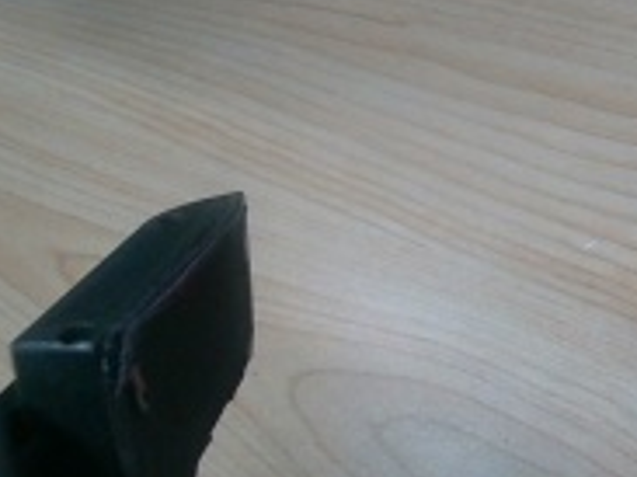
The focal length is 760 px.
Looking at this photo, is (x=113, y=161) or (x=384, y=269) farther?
(x=113, y=161)

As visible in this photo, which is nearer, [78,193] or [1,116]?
[78,193]

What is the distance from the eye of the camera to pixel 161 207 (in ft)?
0.68

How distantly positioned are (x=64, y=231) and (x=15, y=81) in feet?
0.28

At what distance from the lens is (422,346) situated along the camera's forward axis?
0.515ft

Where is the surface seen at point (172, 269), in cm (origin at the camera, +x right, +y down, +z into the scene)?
(-1.4, 0.3, 7.9)

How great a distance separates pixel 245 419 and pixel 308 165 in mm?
78

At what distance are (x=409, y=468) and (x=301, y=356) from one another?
1.38 inches

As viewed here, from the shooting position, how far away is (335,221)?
190 millimetres

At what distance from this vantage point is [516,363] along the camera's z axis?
0.489 ft

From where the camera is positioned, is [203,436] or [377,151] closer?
[203,436]

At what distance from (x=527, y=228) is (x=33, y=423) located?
0.422 ft

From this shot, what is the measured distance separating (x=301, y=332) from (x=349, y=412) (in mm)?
24

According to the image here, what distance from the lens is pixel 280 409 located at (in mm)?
154

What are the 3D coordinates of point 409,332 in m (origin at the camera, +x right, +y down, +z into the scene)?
(0.020, 0.020, 0.161)

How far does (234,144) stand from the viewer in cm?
22.1

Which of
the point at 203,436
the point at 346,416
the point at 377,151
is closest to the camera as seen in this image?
the point at 203,436

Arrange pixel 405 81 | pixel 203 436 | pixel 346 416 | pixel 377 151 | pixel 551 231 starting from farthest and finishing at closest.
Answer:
pixel 405 81, pixel 377 151, pixel 551 231, pixel 346 416, pixel 203 436

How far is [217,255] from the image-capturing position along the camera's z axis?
87 mm

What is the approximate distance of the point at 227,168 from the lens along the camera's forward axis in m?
0.21

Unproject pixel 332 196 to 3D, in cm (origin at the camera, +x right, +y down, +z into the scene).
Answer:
(0.4, -1.1, 19.7)

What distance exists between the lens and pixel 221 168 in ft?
0.70

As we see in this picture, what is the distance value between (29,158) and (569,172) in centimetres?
15.4
